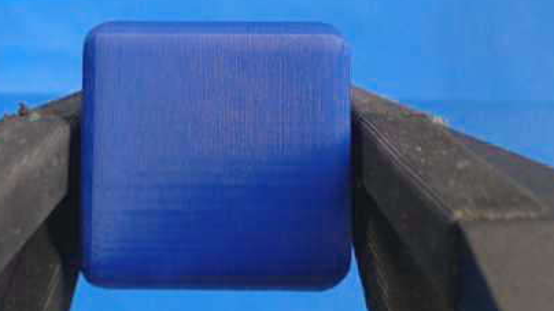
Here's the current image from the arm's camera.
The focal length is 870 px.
In reality, the blue block is 4.2cm wide.
The camera is separated from the blue block by 13.7cm.
